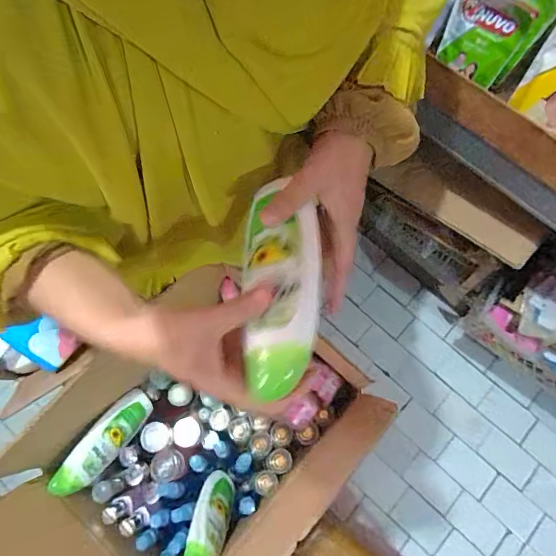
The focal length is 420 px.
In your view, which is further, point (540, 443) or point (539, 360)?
point (540, 443)

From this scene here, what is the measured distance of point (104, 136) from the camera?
0.250 meters

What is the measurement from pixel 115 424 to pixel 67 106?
51.9cm

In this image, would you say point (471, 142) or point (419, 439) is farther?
point (419, 439)

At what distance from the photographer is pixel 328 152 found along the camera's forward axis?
31.6 centimetres

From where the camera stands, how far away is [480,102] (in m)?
0.563

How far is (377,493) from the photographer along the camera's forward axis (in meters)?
1.148

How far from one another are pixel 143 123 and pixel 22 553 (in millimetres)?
1326

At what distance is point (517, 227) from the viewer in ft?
2.312

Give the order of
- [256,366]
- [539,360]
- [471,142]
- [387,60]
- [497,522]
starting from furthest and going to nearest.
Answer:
1. [497,522]
2. [539,360]
3. [471,142]
4. [387,60]
5. [256,366]

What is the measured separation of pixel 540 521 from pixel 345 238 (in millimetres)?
1233

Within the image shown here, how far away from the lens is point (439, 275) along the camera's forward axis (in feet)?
3.778

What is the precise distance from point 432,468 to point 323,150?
44.90 inches

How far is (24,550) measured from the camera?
3.649ft

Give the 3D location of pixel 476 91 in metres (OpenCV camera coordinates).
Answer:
(0.267, -0.251, 0.560)

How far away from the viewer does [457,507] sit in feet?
3.736

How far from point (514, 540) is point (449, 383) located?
0.422 metres

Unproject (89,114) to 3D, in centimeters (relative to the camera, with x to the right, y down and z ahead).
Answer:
(-10.6, -9.2, 23.5)

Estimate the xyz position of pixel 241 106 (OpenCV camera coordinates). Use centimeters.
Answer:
(-2.3, -10.8, 26.4)

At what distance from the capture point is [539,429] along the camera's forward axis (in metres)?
1.191

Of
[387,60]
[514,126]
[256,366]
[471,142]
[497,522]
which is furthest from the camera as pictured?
[497,522]

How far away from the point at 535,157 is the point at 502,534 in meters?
1.043

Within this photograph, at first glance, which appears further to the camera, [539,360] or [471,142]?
[539,360]
